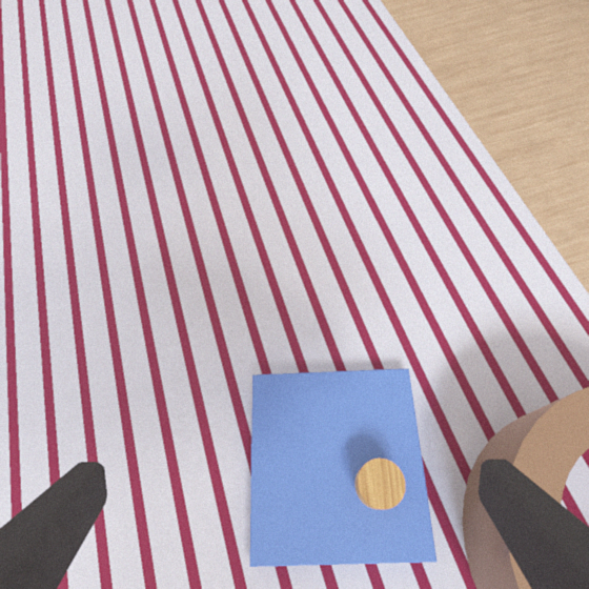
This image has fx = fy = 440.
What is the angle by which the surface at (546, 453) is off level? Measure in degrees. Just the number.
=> 0
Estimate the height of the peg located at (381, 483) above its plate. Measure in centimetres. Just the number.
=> 1.6
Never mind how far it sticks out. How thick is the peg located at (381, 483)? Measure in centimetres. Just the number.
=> 1.8
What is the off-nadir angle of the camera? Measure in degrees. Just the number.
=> 26
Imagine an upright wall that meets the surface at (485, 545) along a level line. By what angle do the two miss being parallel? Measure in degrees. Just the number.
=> 0
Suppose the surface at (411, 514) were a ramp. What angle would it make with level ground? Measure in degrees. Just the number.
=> 0
